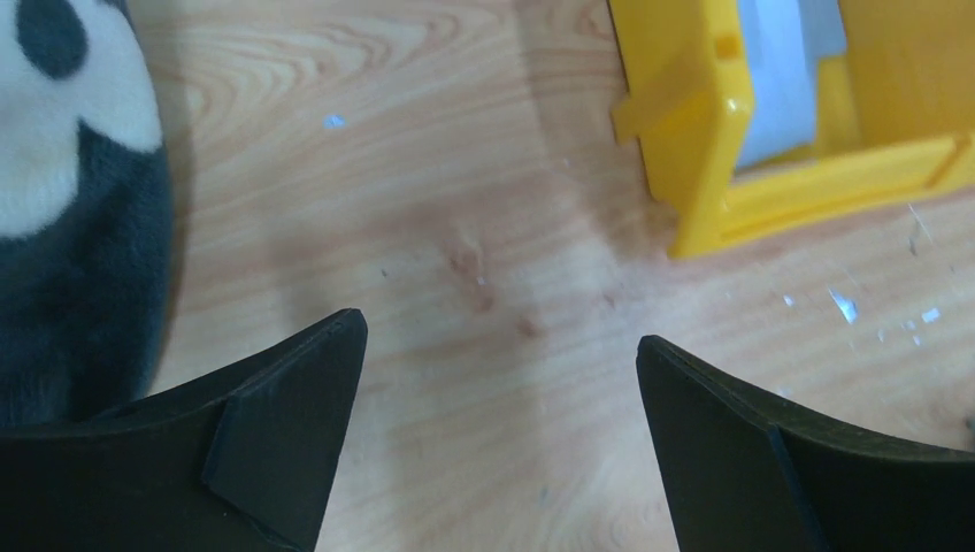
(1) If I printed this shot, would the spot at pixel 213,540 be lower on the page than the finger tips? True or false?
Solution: True.
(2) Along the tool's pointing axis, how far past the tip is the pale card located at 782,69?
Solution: I'd say 11.9 cm.
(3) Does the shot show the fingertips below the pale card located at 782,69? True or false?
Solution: True.
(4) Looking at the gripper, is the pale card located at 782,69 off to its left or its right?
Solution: That's right.
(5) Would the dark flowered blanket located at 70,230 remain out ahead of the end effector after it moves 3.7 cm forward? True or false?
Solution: false
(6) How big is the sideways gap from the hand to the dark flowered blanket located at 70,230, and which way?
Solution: Roughly 12.1 cm to the left for the dark flowered blanket located at 70,230.
